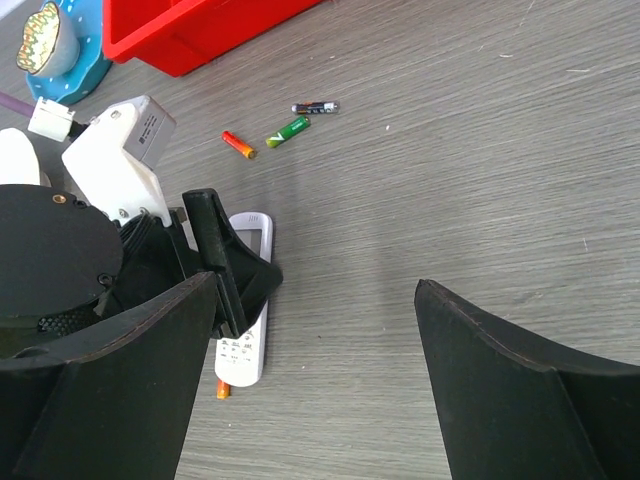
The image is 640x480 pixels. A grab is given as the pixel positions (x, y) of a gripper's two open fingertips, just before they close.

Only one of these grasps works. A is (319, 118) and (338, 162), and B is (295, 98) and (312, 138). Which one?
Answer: B

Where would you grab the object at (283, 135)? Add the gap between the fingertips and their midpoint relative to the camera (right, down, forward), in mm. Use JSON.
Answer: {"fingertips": [[294, 100], [307, 140]], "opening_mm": 44, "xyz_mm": [-18, -106, 346]}

